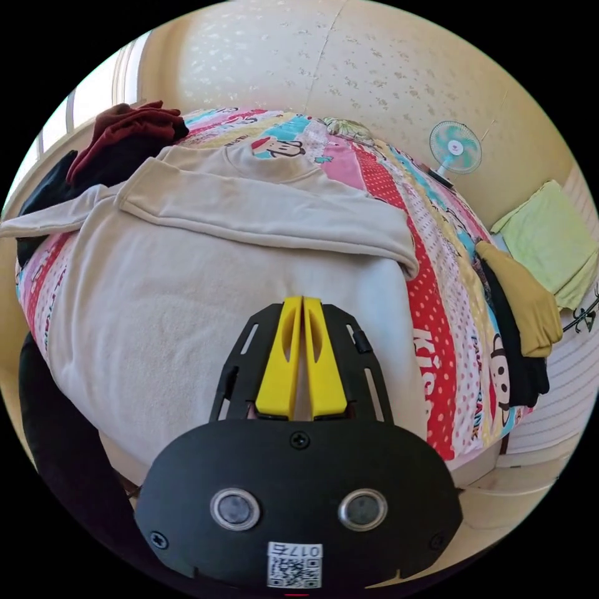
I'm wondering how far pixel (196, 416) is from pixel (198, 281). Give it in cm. roughly 11.5cm
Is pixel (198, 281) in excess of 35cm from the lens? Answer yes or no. no
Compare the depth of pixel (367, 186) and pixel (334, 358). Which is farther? pixel (367, 186)
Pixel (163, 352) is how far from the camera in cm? roughly 11.2cm
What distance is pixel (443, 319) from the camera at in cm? roughly 18.8cm
